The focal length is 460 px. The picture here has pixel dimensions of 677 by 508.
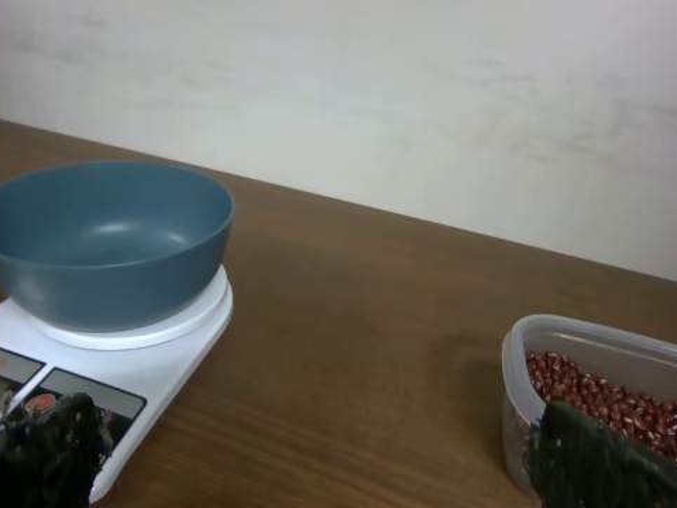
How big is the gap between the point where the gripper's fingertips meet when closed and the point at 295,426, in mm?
221

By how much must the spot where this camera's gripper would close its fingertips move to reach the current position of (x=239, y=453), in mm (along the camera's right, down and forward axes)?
(-57, 87, 181)

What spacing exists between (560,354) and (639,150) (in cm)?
33.3

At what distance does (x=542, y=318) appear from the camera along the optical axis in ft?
1.041

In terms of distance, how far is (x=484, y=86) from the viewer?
53.6 cm

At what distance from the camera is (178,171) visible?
1.235 feet

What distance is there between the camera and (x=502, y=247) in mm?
591

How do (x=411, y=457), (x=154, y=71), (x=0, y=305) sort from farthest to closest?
(x=154, y=71)
(x=0, y=305)
(x=411, y=457)

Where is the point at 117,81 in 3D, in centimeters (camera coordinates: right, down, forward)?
(-32.0, -25.0, 64.8)

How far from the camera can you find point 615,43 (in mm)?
487

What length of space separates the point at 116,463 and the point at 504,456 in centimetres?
23.9

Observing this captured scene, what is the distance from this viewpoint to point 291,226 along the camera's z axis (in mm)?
552

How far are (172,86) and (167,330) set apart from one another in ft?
1.471

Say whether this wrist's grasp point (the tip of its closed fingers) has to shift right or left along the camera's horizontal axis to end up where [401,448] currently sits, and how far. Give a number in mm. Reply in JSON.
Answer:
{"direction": "right", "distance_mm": 44}

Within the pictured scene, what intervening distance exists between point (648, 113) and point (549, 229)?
6.43 inches

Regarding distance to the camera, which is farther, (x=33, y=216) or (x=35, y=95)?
(x=35, y=95)

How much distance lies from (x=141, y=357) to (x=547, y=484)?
27.0 cm

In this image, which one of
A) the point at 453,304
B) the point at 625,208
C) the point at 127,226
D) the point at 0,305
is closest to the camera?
the point at 0,305

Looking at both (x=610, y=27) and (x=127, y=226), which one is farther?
(x=610, y=27)

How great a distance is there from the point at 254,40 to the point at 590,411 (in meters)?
0.537

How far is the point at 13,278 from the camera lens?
0.248 metres

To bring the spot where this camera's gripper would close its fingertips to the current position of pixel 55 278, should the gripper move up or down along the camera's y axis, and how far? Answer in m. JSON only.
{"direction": "up", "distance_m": 0.021}

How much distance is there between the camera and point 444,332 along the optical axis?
41.6 centimetres

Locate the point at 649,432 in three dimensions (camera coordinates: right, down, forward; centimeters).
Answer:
(19.2, 11.0, 28.7)

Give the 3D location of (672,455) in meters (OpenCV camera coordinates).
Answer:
(0.198, 0.120, 0.277)

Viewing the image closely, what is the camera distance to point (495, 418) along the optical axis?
33.5 cm

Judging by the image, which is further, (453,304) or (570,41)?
(570,41)
